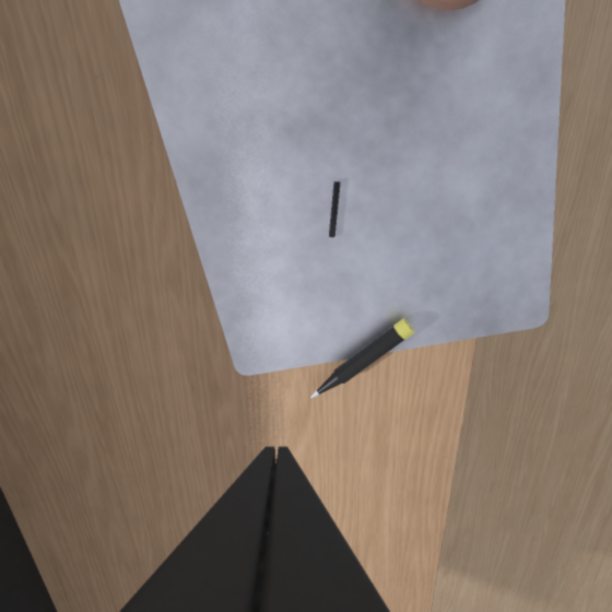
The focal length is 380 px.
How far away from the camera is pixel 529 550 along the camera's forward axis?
1.744 meters

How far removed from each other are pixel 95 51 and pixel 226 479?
470mm

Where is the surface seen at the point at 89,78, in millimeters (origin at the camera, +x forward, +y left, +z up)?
(316, 180, 189)

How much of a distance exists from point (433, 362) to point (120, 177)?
36.4 cm

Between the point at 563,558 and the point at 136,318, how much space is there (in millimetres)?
2257

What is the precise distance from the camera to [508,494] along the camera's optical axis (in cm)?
161.0

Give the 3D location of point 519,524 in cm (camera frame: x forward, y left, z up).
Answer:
(167.8, -94.3, -96.2)

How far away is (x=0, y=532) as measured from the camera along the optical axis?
1.926ft

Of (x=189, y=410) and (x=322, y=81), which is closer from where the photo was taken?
(x=322, y=81)

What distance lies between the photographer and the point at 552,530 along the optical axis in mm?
1692

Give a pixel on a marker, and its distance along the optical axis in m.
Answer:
[367, 355], 0.394 m

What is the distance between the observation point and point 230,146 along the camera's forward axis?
0.334 metres

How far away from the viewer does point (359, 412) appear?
446mm

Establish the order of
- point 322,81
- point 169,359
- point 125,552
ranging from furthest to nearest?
point 125,552 → point 169,359 → point 322,81

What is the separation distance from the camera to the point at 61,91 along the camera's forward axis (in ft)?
1.050

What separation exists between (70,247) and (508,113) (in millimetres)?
419

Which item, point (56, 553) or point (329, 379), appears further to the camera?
point (56, 553)

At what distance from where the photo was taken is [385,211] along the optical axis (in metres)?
0.355
